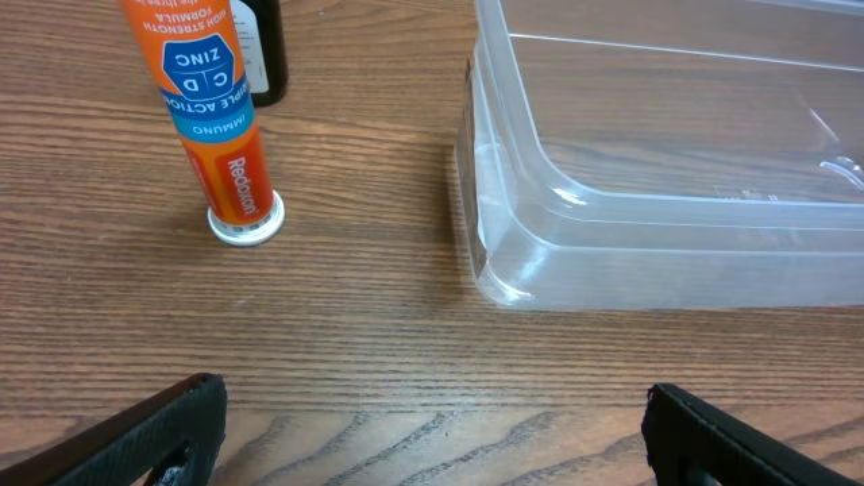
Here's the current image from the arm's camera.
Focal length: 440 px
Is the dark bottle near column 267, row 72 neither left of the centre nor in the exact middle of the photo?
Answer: no
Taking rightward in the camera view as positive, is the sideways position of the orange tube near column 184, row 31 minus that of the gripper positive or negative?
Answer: negative
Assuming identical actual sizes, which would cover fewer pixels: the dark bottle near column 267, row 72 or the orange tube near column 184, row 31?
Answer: the dark bottle
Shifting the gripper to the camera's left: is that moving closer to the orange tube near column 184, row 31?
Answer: yes
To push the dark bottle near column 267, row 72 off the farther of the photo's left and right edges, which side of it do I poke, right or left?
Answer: left
